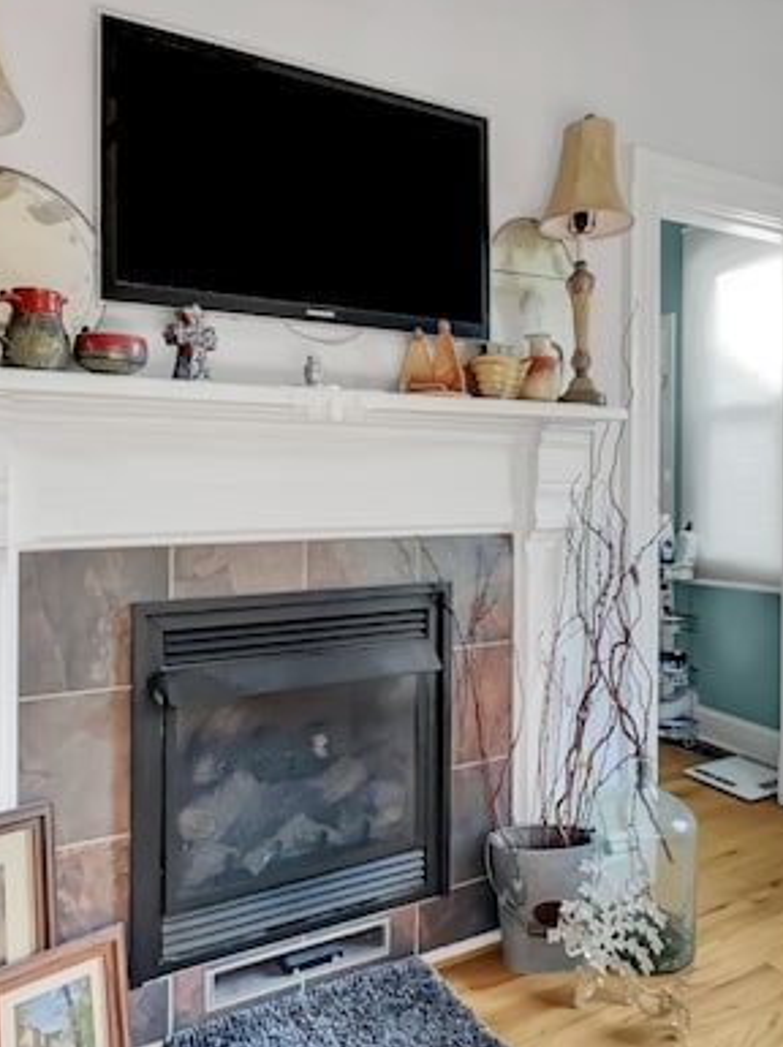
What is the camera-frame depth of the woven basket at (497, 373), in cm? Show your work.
Opposite edges: (467, 375), (525, 375)
Real size across the view: about 13.7 cm
Apparent size = 525 - 467 = 58 px
Focal length: about 860 px
Distance = focal length * real size / apparent size = 860 * 13.7 / 58 = 203.1 cm
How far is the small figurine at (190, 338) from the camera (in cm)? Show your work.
Opposite edges: (190, 305), (190, 380)
Real size across the view: about 15.2 cm
Apparent size = 380 - 305 = 75 px
Distance = focal length * real size / apparent size = 860 * 15.2 / 75 = 174.3 cm
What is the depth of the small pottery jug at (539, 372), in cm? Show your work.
Opposite edges: (548, 334), (540, 401)
Real size across the view: about 16.5 cm
Apparent size = sqrt((548 - 540)^2 + (401 - 334)^2) = 67 px
Distance = focal length * real size / apparent size = 860 * 16.5 / 67 = 211.8 cm
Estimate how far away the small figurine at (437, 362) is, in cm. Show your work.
Opposite edges: (440, 320), (440, 394)
Real size across the view: about 17.2 cm
Apparent size = 394 - 320 = 74 px
Distance = focal length * real size / apparent size = 860 * 17.2 / 74 = 199.9 cm
